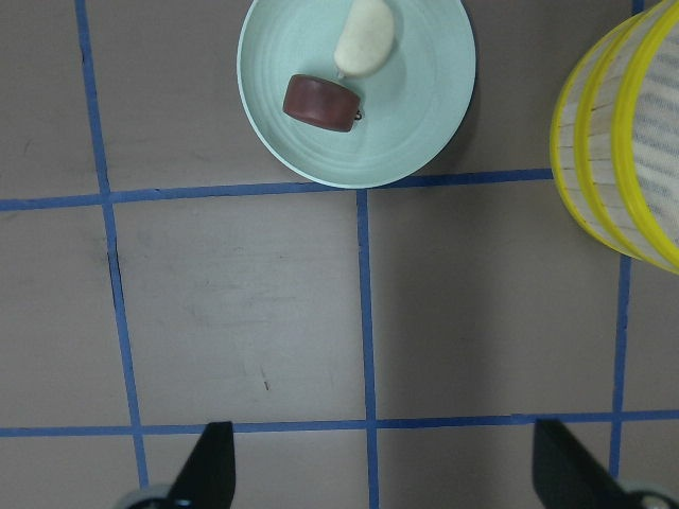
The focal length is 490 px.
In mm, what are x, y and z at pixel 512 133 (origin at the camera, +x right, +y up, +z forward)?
(150, 108, 437)

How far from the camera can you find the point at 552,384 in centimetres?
47.5

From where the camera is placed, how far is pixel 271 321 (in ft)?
1.56

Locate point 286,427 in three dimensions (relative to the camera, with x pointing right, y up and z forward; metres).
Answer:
(-0.058, -0.176, 0.495)

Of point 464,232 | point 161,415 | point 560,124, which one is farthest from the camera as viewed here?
point 161,415

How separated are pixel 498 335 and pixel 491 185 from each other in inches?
5.65

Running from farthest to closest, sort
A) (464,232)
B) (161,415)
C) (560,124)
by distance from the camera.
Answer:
1. (161,415)
2. (464,232)
3. (560,124)

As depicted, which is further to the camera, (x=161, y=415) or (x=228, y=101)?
(x=161, y=415)

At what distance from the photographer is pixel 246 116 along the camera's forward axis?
445 millimetres

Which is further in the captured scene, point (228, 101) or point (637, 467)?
point (637, 467)

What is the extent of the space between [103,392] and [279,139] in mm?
313

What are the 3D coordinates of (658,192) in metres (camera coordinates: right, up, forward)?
(0.224, 0.044, 0.349)

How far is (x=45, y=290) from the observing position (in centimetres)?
48.0

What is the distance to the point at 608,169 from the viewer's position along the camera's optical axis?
1.119ft

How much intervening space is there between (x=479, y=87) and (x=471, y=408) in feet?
1.00

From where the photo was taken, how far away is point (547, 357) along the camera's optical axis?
0.47m

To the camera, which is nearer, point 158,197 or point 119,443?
point 158,197

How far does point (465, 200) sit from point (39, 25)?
415 mm

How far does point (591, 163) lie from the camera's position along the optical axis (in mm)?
363

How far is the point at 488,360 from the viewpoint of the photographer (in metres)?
0.47

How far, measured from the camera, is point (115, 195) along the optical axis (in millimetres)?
461

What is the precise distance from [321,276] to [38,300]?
0.28 m

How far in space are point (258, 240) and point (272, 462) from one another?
23.1 cm
